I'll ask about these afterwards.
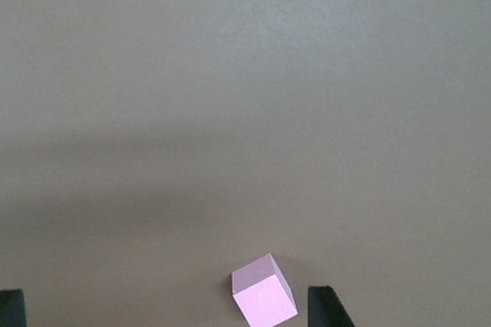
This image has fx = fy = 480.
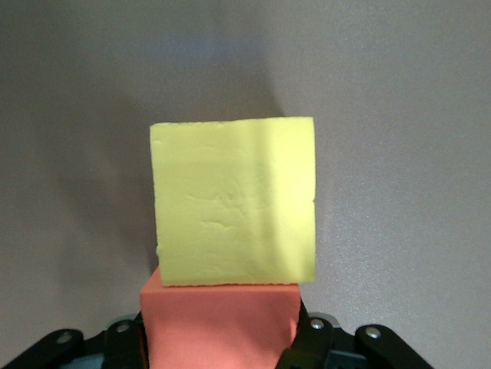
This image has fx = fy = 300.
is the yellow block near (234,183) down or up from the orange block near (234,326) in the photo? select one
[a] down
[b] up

b

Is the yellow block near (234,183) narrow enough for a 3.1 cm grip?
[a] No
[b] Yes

a

